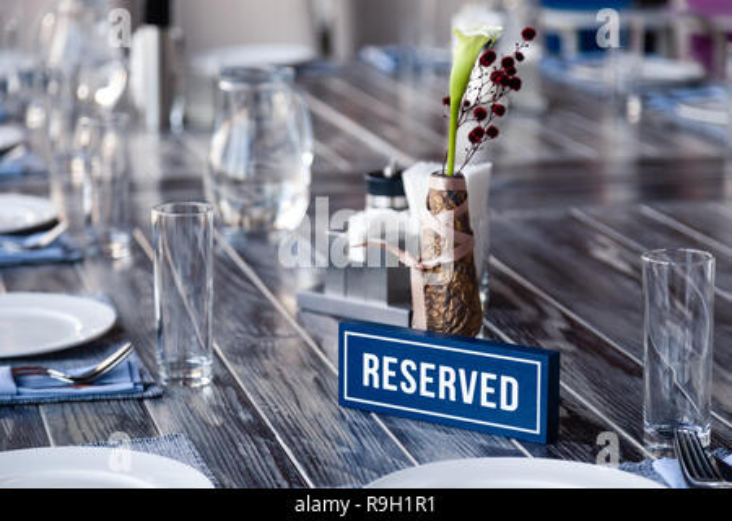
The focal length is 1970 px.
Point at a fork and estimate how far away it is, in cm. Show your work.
Position in the image: (82, 376)
Endpoints: (13, 375), (129, 355)
Size in the image = √((129 − 13)² + (375 − 355)²) = 118 px
True size ≈ 10.8 cm
Depth = focal length × true size / size in the image = 1970 × 10.8 / 118 = 180.3 cm
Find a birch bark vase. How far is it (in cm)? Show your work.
Position in the image: (448, 275)
Endpoints: (443, 175), (449, 332)
Size in the image = √((449 − 443)² + (332 − 175)²) = 157 px
True size ≈ 14.4 cm
Depth = focal length × true size / size in the image = 1970 × 14.4 / 157 = 180.7 cm
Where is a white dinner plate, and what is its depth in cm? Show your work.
Position in the image: (511, 474)
Endpoints: (371, 484), (661, 487)
Size in the image = √((661 − 371)² + (487 − 484)²) = 290 px
True size ≈ 22.6 cm
Depth = focal length × true size / size in the image = 1970 × 22.6 / 290 = 153.5 cm
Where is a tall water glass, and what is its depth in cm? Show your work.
Position in the image: (677, 344)
Endpoints: (669, 448), (680, 249)
Size in the image = √((680 − 669)² + (448 − 249)²) = 199 px
True size ≈ 16.7 cm
Depth = focal length × true size / size in the image = 1970 × 16.7 / 199 = 165.3 cm
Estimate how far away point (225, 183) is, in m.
2.417
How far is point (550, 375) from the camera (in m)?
1.652
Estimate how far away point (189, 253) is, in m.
1.831
